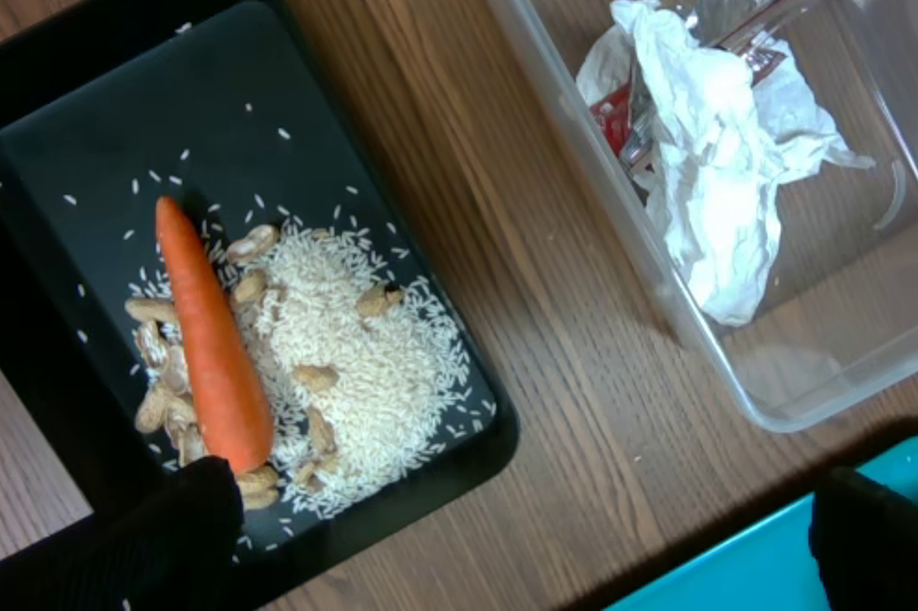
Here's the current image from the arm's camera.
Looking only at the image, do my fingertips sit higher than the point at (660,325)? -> No.
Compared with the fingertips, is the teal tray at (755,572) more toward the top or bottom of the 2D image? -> Bottom.
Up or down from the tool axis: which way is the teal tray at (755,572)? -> down
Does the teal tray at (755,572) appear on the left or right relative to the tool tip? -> right
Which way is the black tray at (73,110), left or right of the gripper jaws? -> left
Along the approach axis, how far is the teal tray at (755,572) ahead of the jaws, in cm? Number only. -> 15.5
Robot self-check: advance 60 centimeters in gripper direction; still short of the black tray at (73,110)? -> No.
